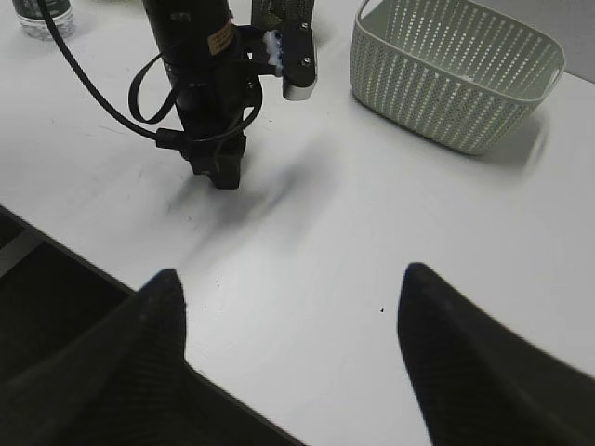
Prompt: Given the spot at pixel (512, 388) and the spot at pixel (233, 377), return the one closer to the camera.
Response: the spot at pixel (512, 388)

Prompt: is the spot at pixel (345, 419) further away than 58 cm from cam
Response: no

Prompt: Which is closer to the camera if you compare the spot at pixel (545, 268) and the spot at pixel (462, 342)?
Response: the spot at pixel (462, 342)

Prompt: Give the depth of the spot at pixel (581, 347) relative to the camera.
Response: approx. 36.2 cm

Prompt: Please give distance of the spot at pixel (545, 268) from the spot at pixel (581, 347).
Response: approx. 7.2 cm

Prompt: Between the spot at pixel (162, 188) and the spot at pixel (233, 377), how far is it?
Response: approx. 18.3 cm

